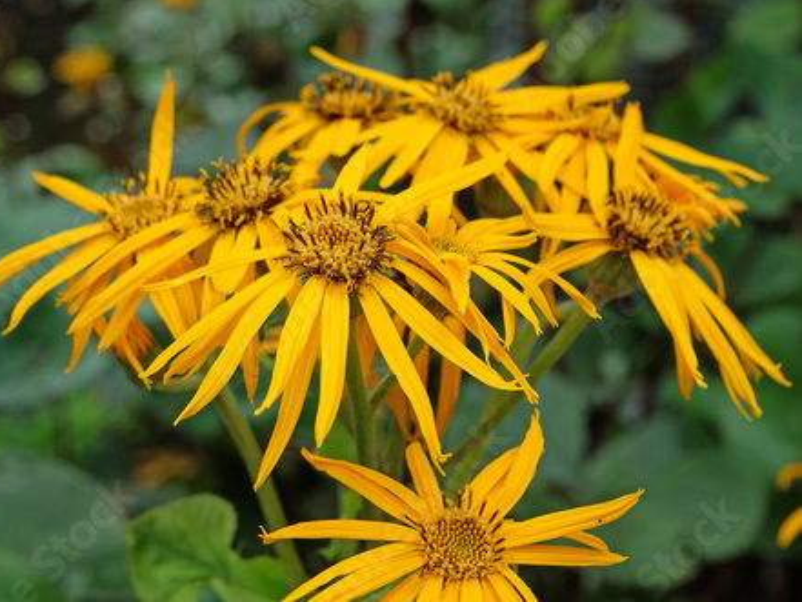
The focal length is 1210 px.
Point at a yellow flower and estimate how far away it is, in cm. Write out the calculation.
Pixel: (324, 310)
Endpoints: (179, 419), (502, 160)
Apparent span = √((502 - 179)² + (419 - 160)²) = 414 px
Actual span ≈ 8.1 cm
Depth = focal length · actual span / apparent span = 1210 · 8.1 / 414 = 23.7 cm
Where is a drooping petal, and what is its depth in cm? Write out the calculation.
Pixel: (333, 357)
Endpoints: (320, 444), (339, 284)
Apparent span = √((339 - 320)² + (444 - 284)²) = 161 px
Actual span ≈ 3.0 cm
Depth = focal length · actual span / apparent span = 1210 · 3.0 / 161 = 22.5 cm
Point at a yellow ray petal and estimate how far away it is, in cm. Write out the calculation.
Pixel: (402, 368)
Endpoints: (368, 291), (444, 461)
Apparent span = √((444 - 368)² + (461 - 291)²) = 186 px
Actual span ≈ 3.5 cm
Depth = focal length · actual span / apparent span = 1210 · 3.5 / 186 = 22.8 cm
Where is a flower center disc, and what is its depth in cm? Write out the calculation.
Pixel: (337, 244)
Endpoints: (286, 240), (386, 244)
Apparent span = √((386 - 286)² + (244 - 240)²) = 100 px
Actual span ≈ 2.0 cm
Depth = focal length · actual span / apparent span = 1210 · 2.0 / 100 = 24.2 cm
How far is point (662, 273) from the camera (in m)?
0.267
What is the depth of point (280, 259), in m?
0.247
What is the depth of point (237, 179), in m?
0.266
